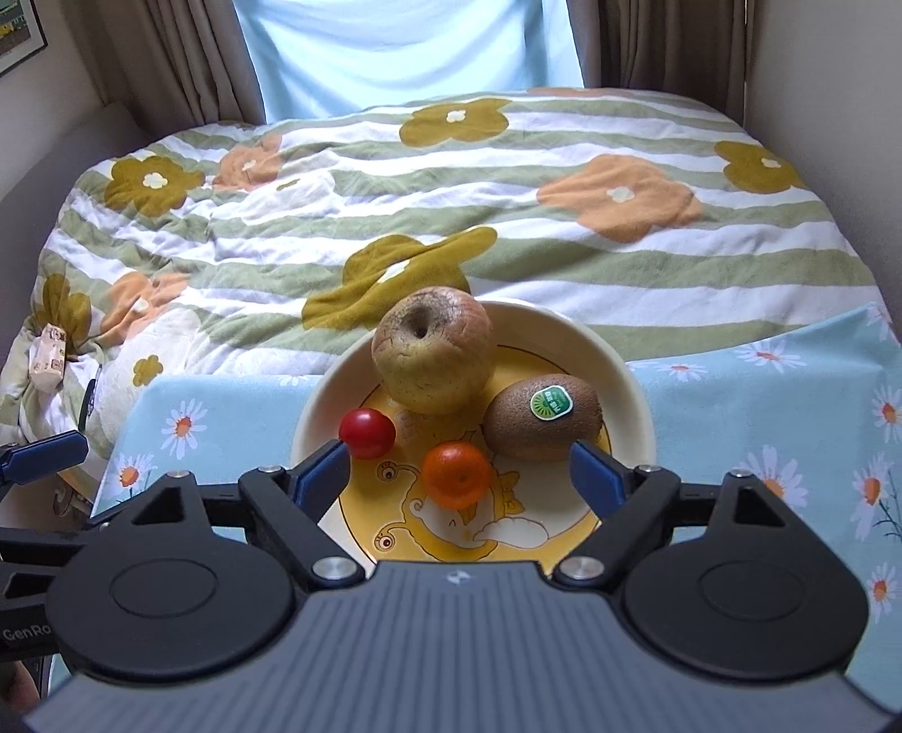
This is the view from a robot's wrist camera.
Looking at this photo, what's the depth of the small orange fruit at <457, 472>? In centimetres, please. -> The small orange fruit at <457, 472> sits about 20.3 cm away.
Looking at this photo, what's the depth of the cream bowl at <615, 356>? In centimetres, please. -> The cream bowl at <615, 356> sits about 22.8 cm away.
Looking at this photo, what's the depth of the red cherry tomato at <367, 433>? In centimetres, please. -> The red cherry tomato at <367, 433> sits about 23.2 cm away.
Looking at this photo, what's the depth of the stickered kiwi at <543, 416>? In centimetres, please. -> The stickered kiwi at <543, 416> sits about 20.7 cm away.
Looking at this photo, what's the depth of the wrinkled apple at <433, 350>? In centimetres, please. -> The wrinkled apple at <433, 350> sits about 21.3 cm away.
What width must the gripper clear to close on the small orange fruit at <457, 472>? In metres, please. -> About 0.036 m, judging by the image.
